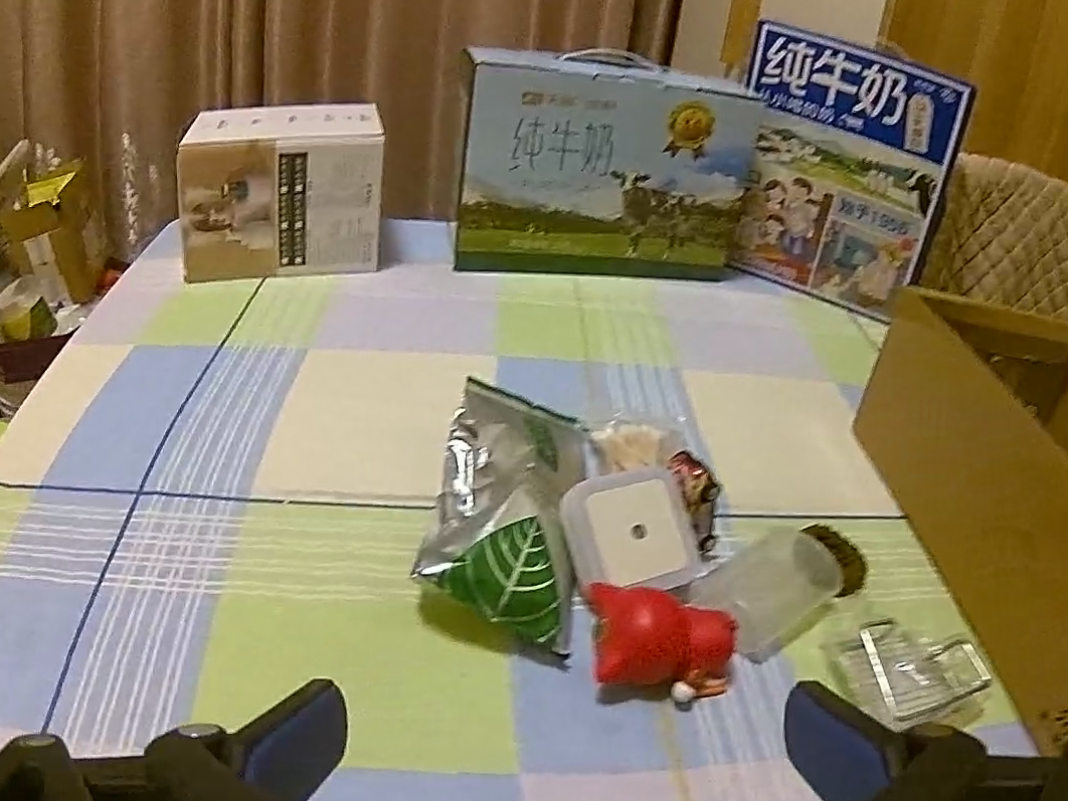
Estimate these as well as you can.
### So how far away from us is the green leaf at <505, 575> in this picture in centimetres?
35.9

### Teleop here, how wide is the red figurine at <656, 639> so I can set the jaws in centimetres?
4.4

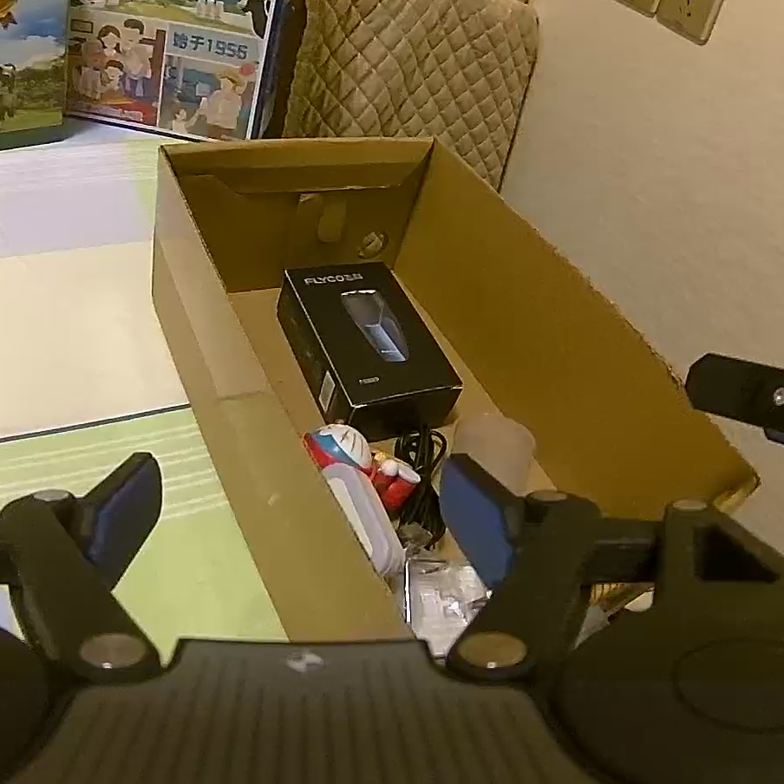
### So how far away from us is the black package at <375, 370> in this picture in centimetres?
39.5

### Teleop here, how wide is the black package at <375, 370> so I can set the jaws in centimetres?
8.9

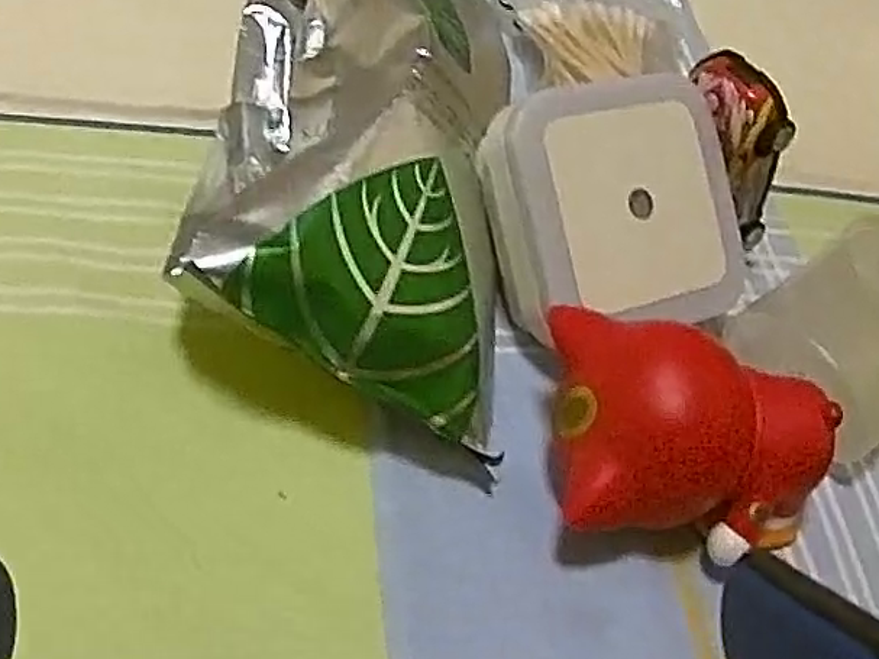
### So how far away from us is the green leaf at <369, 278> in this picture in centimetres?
22.9

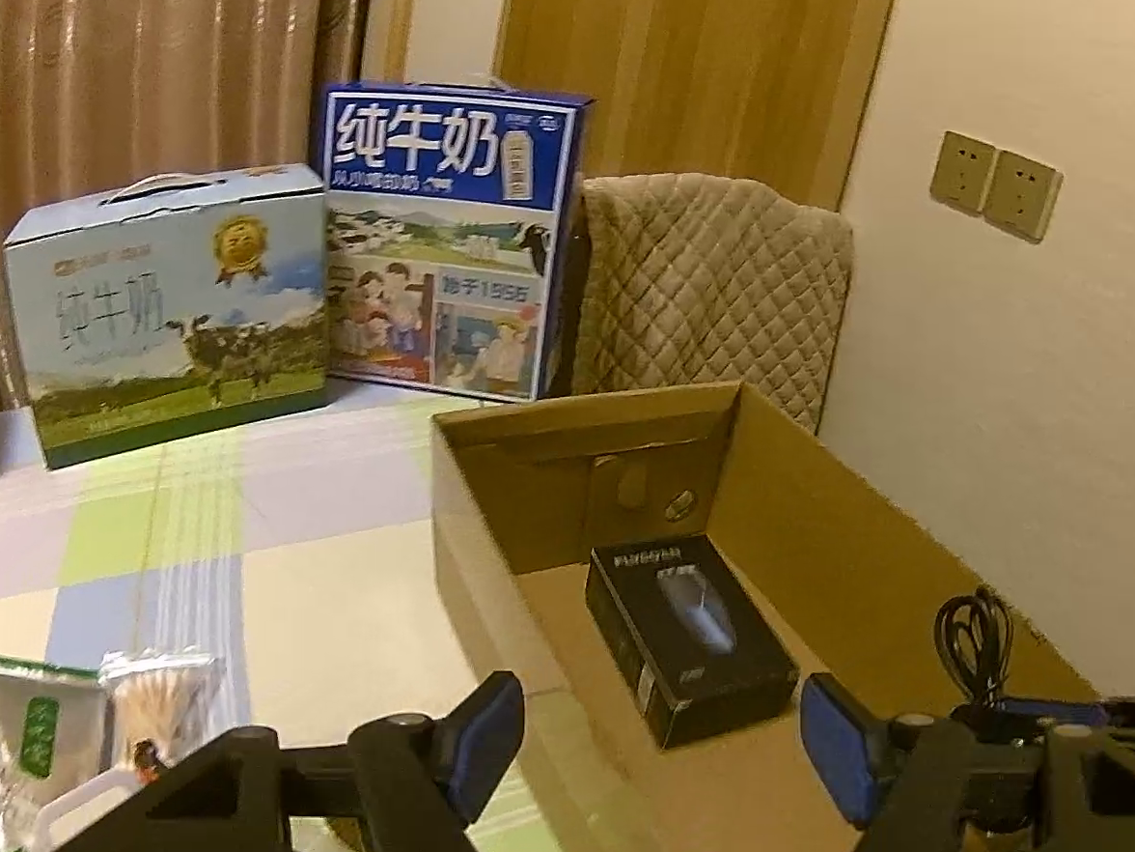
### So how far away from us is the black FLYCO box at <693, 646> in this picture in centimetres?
39.0

